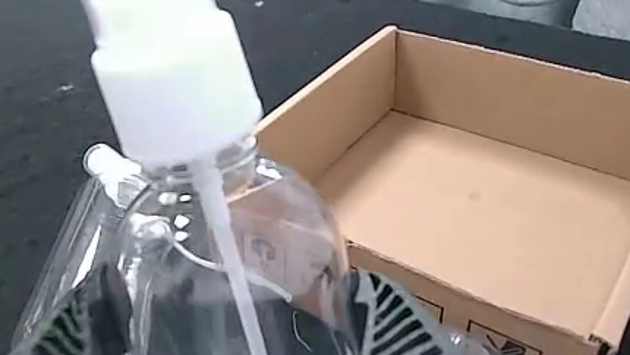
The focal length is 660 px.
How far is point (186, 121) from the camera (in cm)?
9.6
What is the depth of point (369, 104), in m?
0.365
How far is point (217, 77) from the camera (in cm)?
9.5
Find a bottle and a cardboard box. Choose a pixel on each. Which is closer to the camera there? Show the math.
Bottle: pixel (232, 257), depth ≈ 10.8 cm
Cardboard box: pixel (504, 184), depth ≈ 32.9 cm
Compare the depths: 10.8 < 32.9
Answer: bottle
